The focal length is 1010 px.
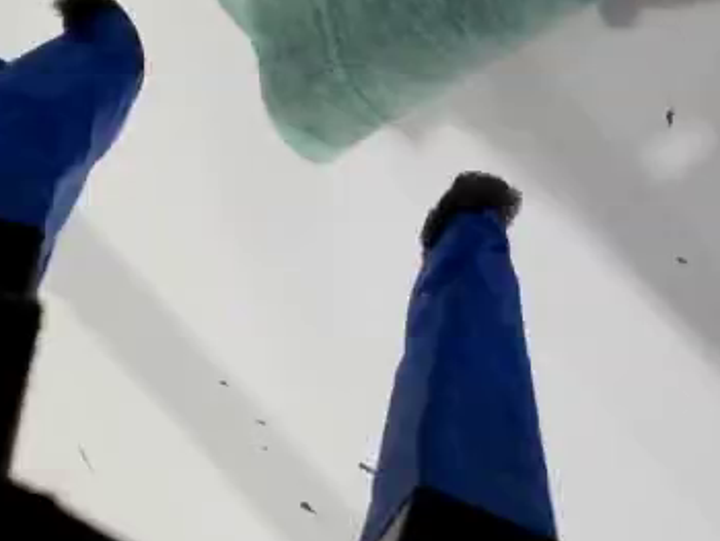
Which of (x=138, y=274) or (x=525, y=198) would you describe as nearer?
(x=525, y=198)

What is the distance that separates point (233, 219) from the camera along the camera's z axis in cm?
22.7

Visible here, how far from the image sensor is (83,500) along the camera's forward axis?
1.102ft

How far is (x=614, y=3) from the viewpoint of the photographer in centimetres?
15.5

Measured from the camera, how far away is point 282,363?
246mm

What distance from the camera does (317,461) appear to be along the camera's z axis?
0.260 m

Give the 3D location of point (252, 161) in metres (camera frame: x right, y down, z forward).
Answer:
(-0.023, -0.023, 0.214)

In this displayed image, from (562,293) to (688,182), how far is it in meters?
0.036

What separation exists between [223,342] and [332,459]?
4.1 centimetres

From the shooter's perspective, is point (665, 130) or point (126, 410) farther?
point (126, 410)

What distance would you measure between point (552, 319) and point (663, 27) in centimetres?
6.5

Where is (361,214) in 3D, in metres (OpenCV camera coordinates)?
(0.000, -0.011, 0.207)

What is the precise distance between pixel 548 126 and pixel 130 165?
0.345 ft

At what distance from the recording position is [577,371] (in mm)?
200

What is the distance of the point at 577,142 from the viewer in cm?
17.1

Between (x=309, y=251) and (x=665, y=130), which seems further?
(x=309, y=251)

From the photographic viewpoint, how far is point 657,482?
0.673ft

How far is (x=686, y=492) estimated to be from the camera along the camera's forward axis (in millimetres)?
202

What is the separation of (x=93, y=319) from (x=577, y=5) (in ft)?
0.551

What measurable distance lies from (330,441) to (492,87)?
0.372 ft

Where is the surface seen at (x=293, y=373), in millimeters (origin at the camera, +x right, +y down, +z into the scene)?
(-16, 25, 246)
